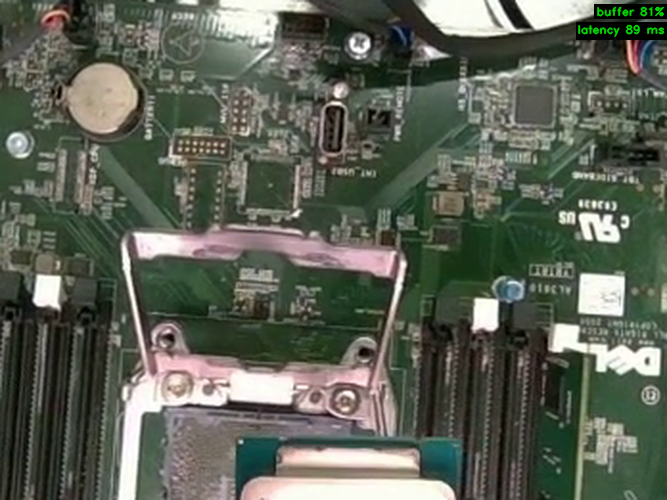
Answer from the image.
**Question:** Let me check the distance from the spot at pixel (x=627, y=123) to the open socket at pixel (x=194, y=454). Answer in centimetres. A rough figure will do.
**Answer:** I'd say 16 cm.

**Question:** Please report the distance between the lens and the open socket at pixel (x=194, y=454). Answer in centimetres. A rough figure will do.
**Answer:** It's roughly 21 cm from the lens.

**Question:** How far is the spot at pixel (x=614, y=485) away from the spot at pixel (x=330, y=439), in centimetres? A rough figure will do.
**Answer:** Straight line: 11 cm.

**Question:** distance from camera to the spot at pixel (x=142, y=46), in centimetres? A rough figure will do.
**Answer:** Approximately 22 cm.

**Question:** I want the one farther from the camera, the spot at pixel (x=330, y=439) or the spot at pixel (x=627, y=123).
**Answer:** It would be the spot at pixel (x=627, y=123).

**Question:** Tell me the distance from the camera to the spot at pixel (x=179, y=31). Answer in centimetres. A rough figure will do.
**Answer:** 22 cm.

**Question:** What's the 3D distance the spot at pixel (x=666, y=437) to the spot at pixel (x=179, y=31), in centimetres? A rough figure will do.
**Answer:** About 18 cm, straight-line.

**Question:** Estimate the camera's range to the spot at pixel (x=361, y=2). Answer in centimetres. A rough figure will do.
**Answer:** 23 cm, roughly.

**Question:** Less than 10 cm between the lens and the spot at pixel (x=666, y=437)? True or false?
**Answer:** false

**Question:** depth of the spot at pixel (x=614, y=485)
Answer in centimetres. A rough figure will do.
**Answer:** 22 cm or so.

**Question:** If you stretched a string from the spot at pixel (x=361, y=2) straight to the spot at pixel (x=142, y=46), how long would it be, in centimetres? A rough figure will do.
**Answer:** I get 7 cm.

